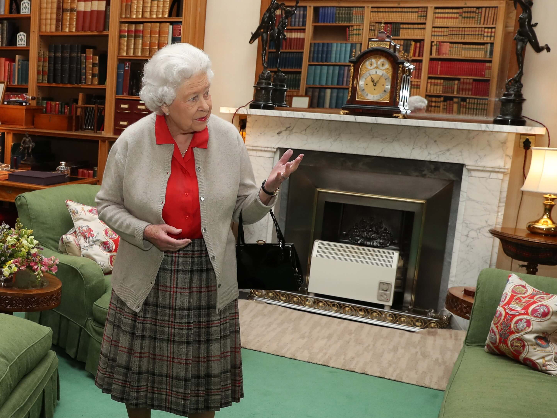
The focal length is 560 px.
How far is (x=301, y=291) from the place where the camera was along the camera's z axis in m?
3.15

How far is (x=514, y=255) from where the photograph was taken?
10.4ft

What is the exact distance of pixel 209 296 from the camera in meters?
1.63

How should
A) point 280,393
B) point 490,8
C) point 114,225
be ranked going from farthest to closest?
point 490,8 > point 280,393 > point 114,225

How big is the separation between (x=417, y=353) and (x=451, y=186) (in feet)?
3.78

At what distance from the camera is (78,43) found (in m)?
4.71

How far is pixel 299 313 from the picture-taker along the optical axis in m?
3.76

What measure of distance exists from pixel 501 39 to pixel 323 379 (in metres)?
2.28

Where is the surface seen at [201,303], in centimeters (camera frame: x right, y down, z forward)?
(-22, 27, 162)

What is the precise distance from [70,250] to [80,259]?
22 cm

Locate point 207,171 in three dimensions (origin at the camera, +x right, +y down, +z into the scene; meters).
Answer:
(-0.20, -0.11, 1.59)

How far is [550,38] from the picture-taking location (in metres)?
3.42

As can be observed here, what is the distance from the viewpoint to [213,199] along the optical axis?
1.58 metres

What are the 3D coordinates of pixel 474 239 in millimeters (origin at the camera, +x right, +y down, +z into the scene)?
(1255, 196, 3603)

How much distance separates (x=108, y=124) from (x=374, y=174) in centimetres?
209

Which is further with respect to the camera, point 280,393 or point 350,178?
point 350,178

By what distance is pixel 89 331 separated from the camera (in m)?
2.50

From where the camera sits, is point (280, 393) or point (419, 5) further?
point (419, 5)

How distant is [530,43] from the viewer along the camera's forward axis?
329 cm

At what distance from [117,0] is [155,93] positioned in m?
3.08

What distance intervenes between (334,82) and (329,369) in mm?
1892

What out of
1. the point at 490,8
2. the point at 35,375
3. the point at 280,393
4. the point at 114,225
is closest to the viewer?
the point at 114,225

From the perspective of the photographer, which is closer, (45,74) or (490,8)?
(490,8)
